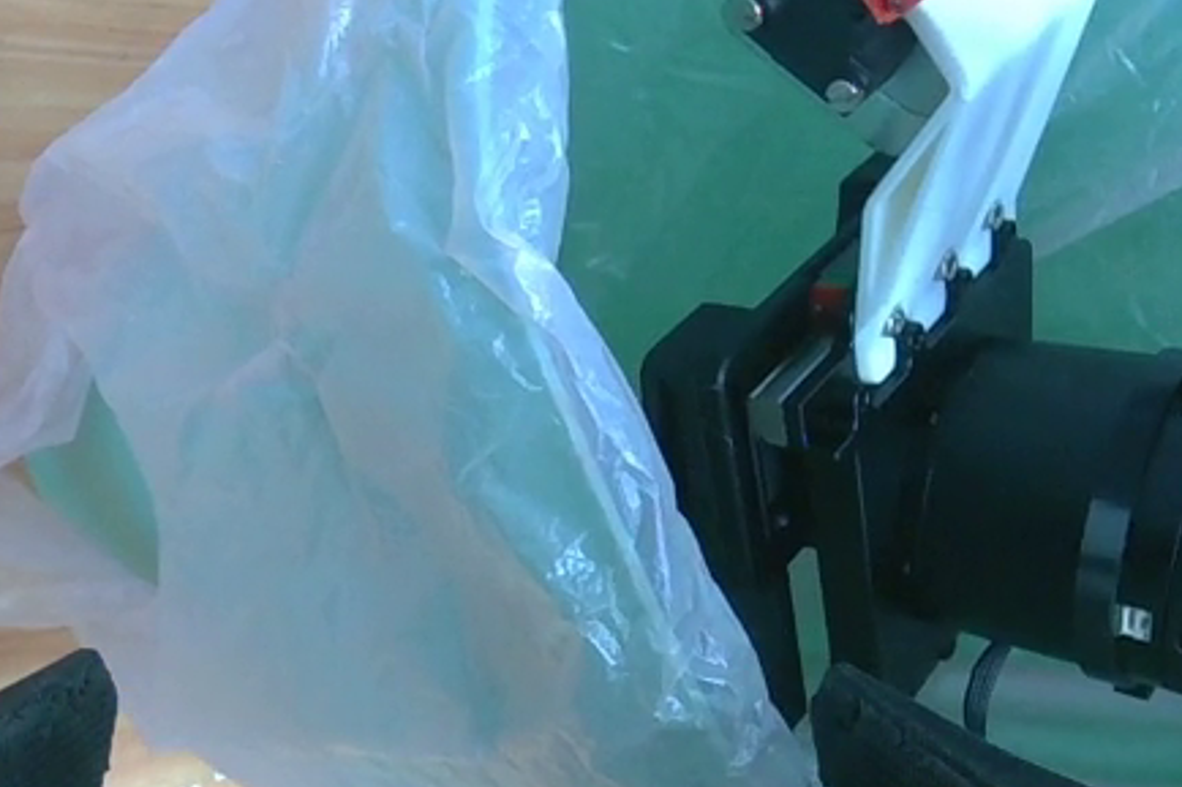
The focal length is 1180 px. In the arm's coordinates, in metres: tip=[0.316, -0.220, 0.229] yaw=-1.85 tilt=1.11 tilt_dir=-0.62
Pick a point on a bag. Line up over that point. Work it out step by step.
Bag: pixel (428, 573)
Going straight down, the gripper lands at: (453, 675)
Error right in the image ≈ -0.006 m
Error up in the image ≈ 0.012 m
Image right, in the arm's axes = (cos(yaw), sin(yaw)) = (cos(-1.85), sin(-1.85)) = (-0.276, -0.961)
Image up, in the arm's axes = (-sin(yaw), cos(yaw)) = (0.961, -0.276)
Move = error right * image right + error up * image up = -0.006 * (-0.276, -0.961) + 0.012 * (0.961, -0.276) = (0.013, 0.002) m
New position = tip + move = (0.316, -0.220) + (0.013, 0.002) = (0.329, -0.218) m
Length of the move = sqrt(0.013^2 + 0.002^2) = 0.013 m
Lined up already (within 0.02 m)? 0.013 < 0.02, so yes
